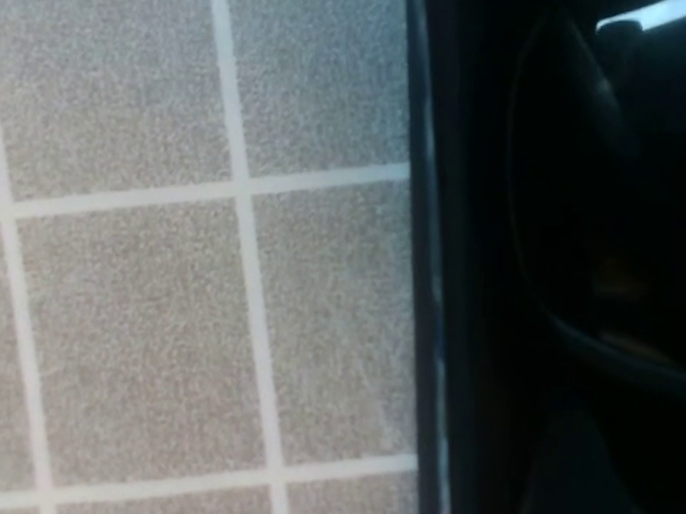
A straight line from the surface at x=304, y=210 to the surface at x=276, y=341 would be 2 centimetres long.
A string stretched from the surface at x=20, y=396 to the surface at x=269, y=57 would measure 7 centimetres.
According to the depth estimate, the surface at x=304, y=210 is 14 centimetres from the camera.
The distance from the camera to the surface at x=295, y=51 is 14 centimetres.
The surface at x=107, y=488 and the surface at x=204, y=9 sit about 8 centimetres from each other.
